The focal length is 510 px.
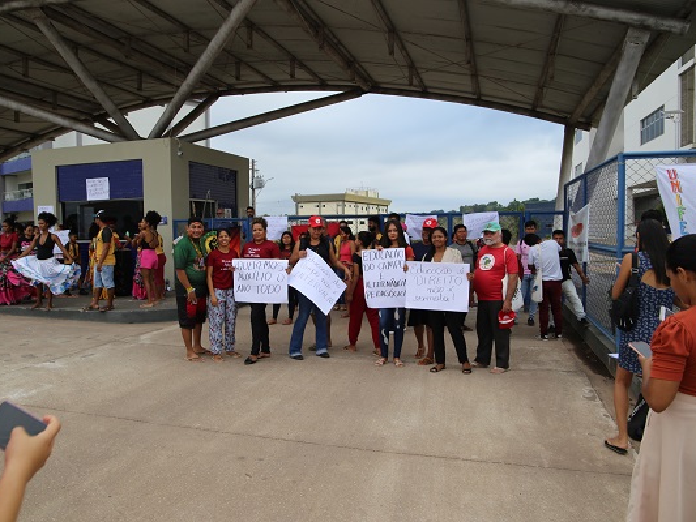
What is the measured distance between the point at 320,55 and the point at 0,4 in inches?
308

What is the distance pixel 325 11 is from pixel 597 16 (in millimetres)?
5790

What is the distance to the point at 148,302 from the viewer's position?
35.1 feet

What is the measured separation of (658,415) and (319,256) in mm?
5046

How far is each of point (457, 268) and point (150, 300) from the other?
6.97 m

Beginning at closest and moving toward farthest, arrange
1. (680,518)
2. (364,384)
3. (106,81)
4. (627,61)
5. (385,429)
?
(680,518) < (385,429) < (364,384) < (627,61) < (106,81)

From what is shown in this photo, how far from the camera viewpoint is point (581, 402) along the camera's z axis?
17.4 ft

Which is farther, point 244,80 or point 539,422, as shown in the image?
point 244,80

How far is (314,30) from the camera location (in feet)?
40.2

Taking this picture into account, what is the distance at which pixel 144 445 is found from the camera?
167 inches

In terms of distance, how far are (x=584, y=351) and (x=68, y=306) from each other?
10.1 m

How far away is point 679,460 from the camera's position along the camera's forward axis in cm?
217

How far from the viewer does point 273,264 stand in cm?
708

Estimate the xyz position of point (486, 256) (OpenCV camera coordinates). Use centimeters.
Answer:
(170, -6, 637)

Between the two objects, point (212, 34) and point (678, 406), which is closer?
point (678, 406)

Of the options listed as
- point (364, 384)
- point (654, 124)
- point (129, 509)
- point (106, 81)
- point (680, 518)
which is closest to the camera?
point (680, 518)

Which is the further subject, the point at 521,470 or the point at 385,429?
the point at 385,429

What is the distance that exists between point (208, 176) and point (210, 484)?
12.6 m

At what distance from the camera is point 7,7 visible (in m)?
11.2

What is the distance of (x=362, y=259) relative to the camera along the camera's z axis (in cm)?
696

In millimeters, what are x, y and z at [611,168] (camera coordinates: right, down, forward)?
(3173, -1108, 6272)

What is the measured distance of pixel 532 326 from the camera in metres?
9.56

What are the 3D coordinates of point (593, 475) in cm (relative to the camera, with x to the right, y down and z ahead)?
(177, 155, 376)
